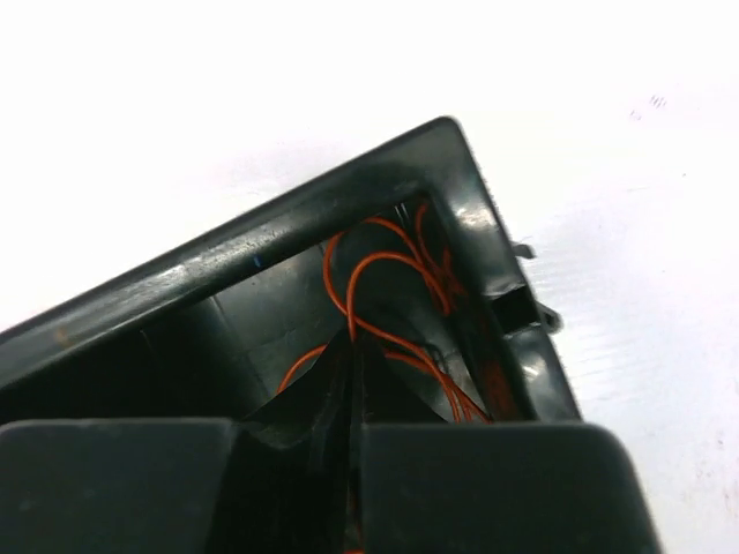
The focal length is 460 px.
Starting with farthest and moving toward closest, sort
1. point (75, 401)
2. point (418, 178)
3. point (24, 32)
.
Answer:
point (24, 32) > point (75, 401) > point (418, 178)

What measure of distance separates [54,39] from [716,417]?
0.865 ft

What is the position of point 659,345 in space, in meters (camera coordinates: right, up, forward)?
(0.104, -0.024, 0.164)

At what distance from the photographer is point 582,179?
0.502 ft

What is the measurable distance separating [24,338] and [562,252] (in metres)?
0.150

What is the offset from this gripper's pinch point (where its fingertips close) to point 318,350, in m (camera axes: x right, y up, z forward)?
(-0.013, -0.005, 0.010)

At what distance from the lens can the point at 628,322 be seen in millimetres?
162

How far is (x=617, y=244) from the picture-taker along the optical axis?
0.157 metres

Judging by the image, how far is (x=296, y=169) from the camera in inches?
5.91

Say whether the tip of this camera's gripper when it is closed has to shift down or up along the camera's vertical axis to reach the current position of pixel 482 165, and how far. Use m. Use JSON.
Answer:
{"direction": "up", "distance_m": 0.057}

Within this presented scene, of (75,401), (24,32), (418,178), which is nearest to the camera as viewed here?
(418,178)

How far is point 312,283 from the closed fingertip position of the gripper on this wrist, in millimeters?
24

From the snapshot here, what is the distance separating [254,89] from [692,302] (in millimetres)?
168

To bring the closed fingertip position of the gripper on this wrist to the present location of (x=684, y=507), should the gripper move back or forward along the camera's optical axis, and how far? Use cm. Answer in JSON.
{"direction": "forward", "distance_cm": 2.6}

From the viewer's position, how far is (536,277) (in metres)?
0.158

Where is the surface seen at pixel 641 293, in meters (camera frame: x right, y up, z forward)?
(0.096, -0.005, 0.160)

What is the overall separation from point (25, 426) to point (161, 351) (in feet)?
0.420

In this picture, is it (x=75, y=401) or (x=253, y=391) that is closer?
(x=75, y=401)

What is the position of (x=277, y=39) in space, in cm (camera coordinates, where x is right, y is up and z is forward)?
(-3.0, 7.6, 14.4)

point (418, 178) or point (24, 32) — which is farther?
point (24, 32)

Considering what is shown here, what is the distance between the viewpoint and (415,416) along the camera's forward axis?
0.261ft

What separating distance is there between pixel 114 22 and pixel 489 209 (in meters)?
0.139

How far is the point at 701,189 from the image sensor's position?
0.154 meters

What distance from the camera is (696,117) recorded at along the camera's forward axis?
15.0cm

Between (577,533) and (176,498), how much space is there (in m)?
0.026

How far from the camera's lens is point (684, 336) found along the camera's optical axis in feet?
0.536
